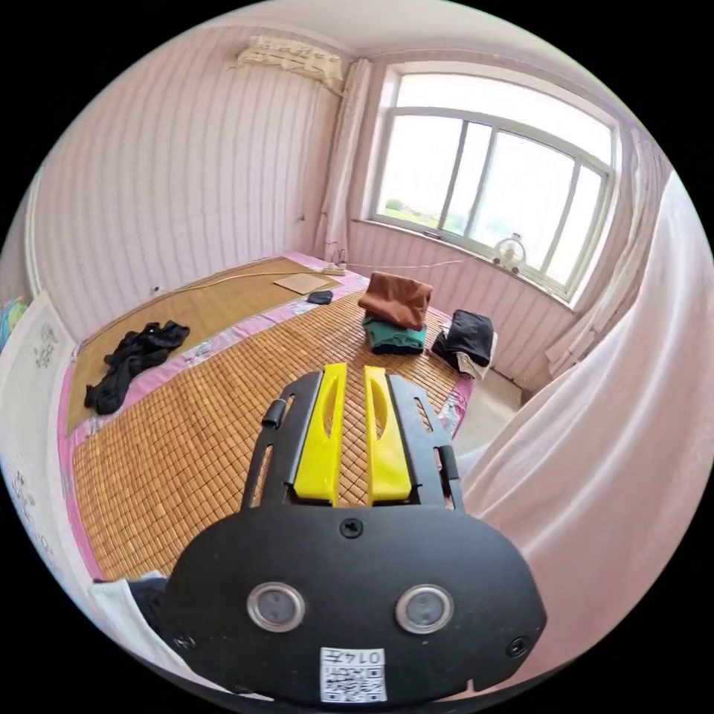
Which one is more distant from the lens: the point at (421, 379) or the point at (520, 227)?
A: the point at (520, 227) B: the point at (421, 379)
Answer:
A: the point at (520, 227)
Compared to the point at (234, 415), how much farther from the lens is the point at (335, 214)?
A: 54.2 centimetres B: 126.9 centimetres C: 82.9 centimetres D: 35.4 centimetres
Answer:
B: 126.9 centimetres
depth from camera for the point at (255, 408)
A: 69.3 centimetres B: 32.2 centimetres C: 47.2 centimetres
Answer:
A: 69.3 centimetres
